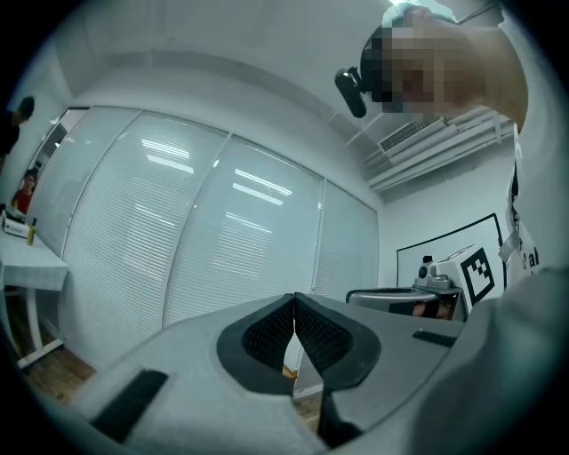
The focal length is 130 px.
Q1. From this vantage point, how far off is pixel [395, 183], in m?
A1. 1.599 m

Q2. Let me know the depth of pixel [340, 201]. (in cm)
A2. 153.5 cm

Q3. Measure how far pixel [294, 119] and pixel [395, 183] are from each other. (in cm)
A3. 166.0 cm

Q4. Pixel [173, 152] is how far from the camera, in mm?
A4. 818 mm

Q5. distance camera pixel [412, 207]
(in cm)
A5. 156.1 cm

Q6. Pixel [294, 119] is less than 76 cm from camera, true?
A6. no

